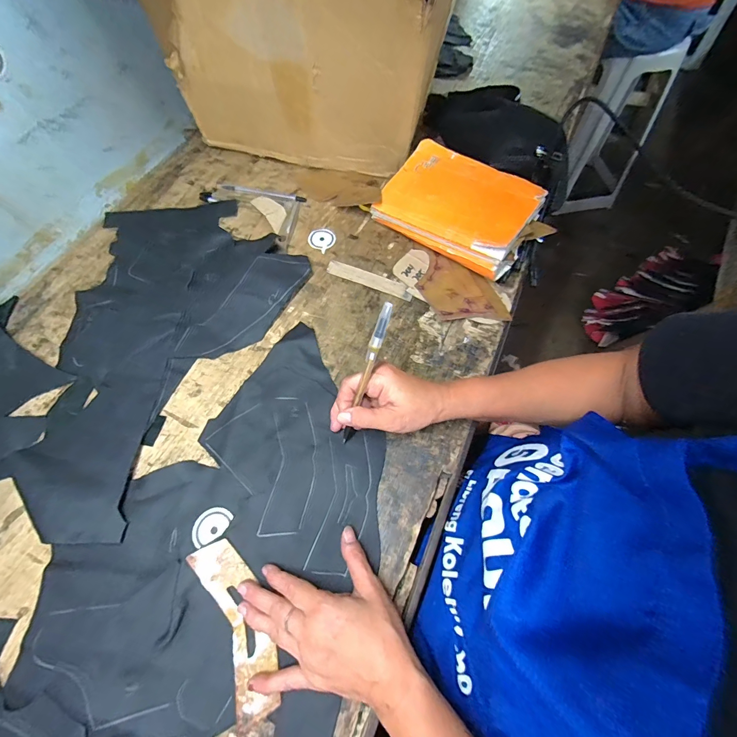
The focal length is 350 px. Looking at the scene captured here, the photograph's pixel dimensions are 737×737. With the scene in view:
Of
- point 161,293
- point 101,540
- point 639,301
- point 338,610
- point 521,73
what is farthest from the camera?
point 639,301

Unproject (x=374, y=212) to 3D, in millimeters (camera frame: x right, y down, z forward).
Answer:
(8, -223, 496)

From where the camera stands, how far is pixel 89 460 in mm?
361

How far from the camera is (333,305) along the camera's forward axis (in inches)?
18.14

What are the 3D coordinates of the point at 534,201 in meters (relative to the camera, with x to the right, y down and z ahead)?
(0.215, -0.217, 0.449)

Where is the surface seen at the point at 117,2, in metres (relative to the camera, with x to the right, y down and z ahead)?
(-0.326, -0.477, 0.453)

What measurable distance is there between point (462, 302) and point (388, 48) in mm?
306

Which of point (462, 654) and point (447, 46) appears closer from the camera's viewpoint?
point (462, 654)

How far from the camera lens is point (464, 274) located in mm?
475

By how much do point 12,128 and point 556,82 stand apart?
2.881ft

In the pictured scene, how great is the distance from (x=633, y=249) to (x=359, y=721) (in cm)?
183.1

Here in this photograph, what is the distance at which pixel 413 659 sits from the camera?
265mm

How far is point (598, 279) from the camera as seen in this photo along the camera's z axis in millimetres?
1413

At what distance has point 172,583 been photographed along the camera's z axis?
31.7cm

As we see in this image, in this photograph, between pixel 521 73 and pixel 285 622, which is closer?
pixel 285 622

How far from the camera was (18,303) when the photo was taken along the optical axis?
0.467 m

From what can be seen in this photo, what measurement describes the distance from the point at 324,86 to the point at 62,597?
0.633 metres

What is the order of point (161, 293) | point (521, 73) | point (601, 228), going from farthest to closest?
point (601, 228)
point (521, 73)
point (161, 293)

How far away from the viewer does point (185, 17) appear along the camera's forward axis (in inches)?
16.67

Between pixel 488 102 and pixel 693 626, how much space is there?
66.5 centimetres

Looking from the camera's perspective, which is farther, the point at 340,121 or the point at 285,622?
the point at 340,121

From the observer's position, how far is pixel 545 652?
7.74 inches

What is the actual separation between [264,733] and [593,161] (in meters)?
2.035
